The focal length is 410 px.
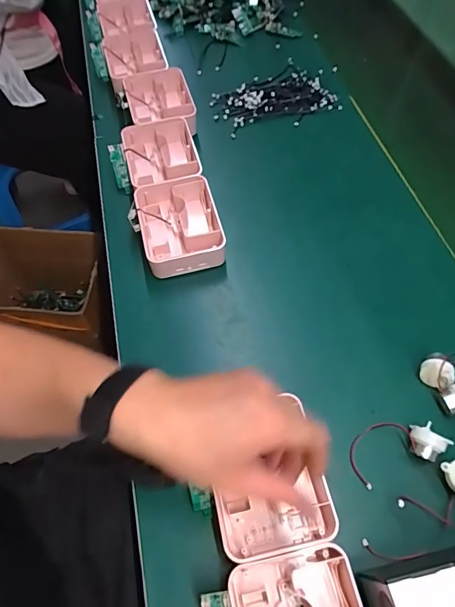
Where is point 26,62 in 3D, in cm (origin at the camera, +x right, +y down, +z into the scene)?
(-47.1, -56.7, 93.7)

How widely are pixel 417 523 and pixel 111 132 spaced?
2.156 ft

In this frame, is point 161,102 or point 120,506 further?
point 161,102

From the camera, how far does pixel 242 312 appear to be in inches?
19.97

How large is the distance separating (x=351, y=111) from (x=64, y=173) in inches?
28.45

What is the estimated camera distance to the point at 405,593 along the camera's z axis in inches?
11.67

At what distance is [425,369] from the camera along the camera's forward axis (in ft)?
1.43

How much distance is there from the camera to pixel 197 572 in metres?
0.39

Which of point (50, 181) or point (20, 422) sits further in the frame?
point (50, 181)

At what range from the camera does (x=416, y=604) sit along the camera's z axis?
0.963 feet

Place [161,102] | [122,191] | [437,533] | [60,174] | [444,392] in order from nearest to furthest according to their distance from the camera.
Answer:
1. [437,533]
2. [444,392]
3. [122,191]
4. [161,102]
5. [60,174]

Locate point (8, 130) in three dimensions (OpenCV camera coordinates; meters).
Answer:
(-0.500, -0.395, 0.914)

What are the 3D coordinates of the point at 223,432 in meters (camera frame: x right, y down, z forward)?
(-0.003, 0.084, 0.271)

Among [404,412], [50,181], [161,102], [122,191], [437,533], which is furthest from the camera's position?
[50,181]

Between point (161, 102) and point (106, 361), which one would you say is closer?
point (106, 361)

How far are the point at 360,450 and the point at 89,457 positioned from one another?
32.6 cm

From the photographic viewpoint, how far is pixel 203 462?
27.5cm

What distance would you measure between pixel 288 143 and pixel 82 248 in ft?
2.31

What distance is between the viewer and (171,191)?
0.54 meters

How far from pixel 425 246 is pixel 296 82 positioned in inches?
14.87

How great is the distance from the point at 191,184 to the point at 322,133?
0.792 ft

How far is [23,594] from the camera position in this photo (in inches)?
17.63

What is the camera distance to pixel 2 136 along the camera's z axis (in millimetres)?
927
